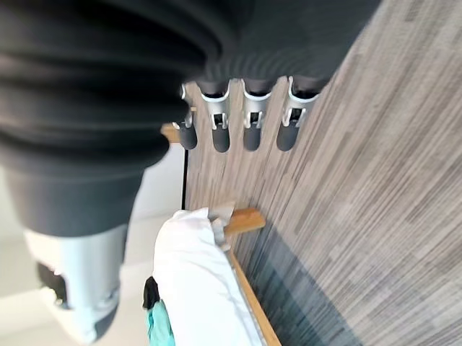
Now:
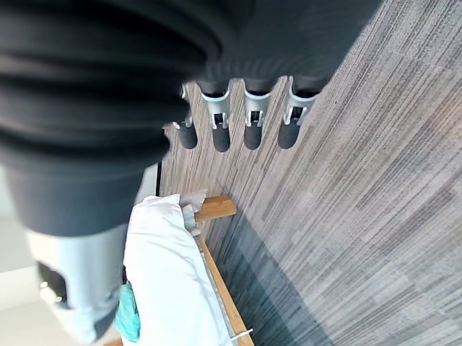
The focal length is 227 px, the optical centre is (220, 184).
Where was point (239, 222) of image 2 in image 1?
[269, 235]
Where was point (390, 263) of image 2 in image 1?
[450, 283]
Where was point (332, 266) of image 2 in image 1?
[379, 285]
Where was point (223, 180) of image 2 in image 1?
[250, 191]
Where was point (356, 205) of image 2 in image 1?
[405, 217]
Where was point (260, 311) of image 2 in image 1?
[296, 331]
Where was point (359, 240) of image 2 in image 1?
[411, 256]
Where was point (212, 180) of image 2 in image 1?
[238, 192]
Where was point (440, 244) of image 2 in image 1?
out of view
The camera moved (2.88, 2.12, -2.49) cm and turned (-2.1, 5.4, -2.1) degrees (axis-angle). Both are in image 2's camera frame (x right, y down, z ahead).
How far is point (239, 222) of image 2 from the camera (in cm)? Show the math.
Match in image 1: (269, 235)
Lens distortion: small
Corrected for the turn = (269, 235) rotated by (2.1, -5.4, 2.1) degrees = (245, 227)
Shift in x = 245 - 239 = 6 px, too small to triangulate
Depth by eye ≈ 121.9 cm
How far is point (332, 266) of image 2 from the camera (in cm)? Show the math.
Match in image 1: (379, 285)
Lens distortion: small
Corrected for the turn = (379, 285) rotated by (2.1, -5.4, 2.1) degrees = (344, 275)
Shift in x = 344 - 332 = 12 px
Pixels from centre = 344 - 220 = 124 px
Depth = (focal length × move right - pixels from centre × move ahead) / shift = (227 × 2.88 - 124 × (-2.49)) / 12 = (653.76 - (-308.76)) / 12 = 962.52 / 12 = 80.2 cm
